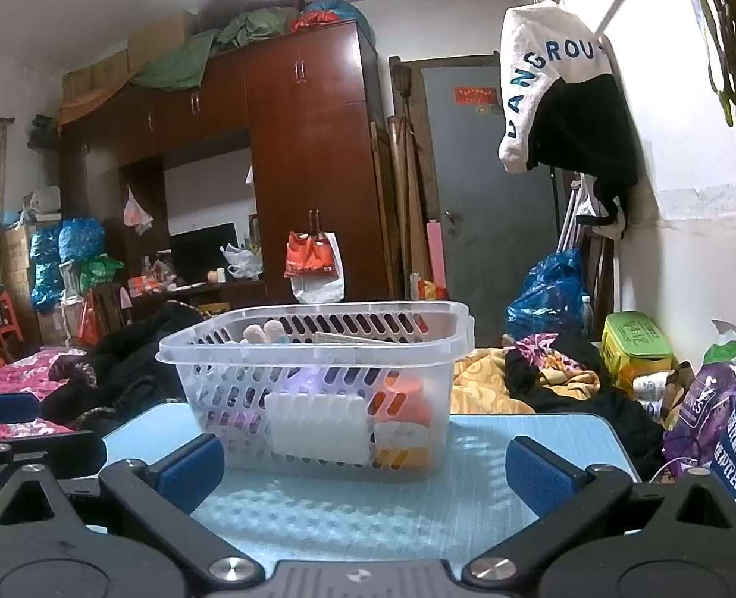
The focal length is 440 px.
Query: Is the spot at x=290, y=187 or the spot at x=608, y=169 the nearer one?
Result: the spot at x=608, y=169
Query: How far apart, point to point, are the spot at x=608, y=169 and the spot at x=290, y=187 (metres)?
Result: about 1.892 m
Query: What's the depth of the spot at x=402, y=91 in this frame (metres)?
Result: about 2.856 m
Query: How far away does the spot at x=553, y=401 sit from the point where this was shot (metres)?
Result: about 1.018 m
Query: depth from camera for the spot at x=717, y=376
(in metres)
Result: about 0.671 m
Query: Determine the distance from the spot at x=717, y=376 to the spot at x=516, y=529. (in metres)
Result: about 0.705 m
